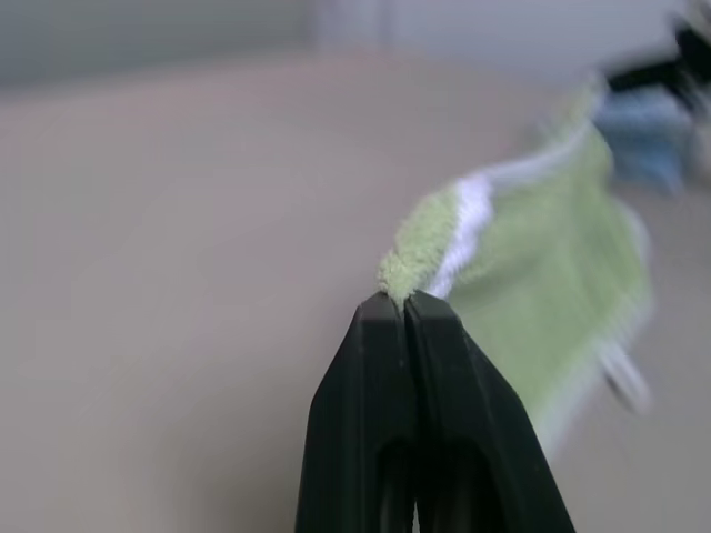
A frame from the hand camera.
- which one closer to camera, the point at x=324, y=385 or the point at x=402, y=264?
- The point at x=324, y=385
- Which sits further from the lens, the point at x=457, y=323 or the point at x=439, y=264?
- The point at x=439, y=264
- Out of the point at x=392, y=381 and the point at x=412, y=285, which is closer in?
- The point at x=392, y=381
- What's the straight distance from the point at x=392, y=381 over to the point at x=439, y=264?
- 4.3 cm
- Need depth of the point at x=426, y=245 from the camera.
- 10.2 cm
